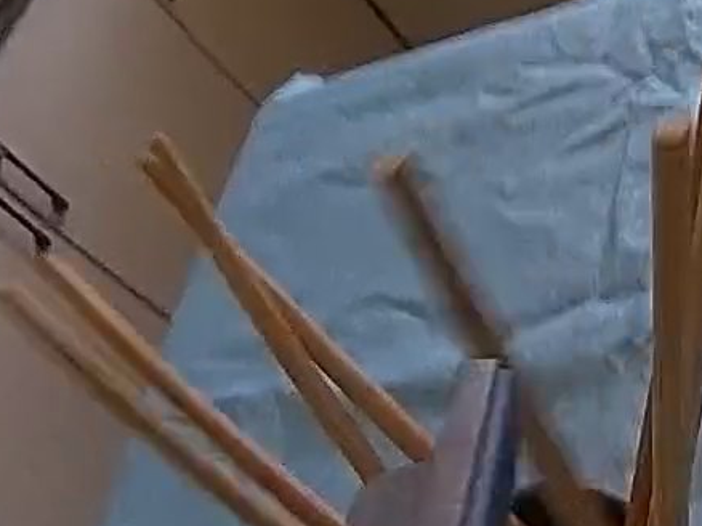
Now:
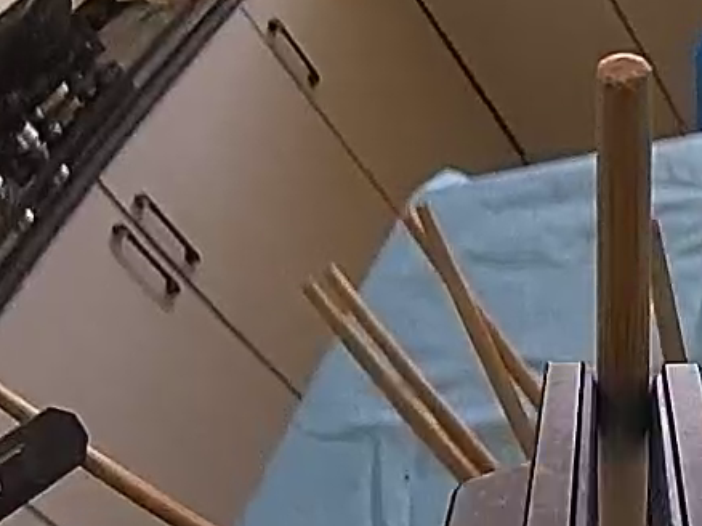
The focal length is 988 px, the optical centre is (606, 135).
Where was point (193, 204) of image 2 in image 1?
[53, 147]
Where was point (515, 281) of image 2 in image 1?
[380, 202]
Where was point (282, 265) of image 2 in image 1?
[160, 199]
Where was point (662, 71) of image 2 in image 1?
out of view
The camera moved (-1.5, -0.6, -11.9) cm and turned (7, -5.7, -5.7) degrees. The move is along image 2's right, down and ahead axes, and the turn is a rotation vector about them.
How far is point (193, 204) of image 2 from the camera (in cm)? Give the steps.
Same point in image 1: (53, 147)
Lens distortion: too large to triangulate
Depth by eye ≈ 127.2 cm
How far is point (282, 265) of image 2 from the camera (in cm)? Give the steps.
Same point in image 1: (160, 199)
Lens distortion: too large to triangulate
Depth by eye ≈ 139.7 cm
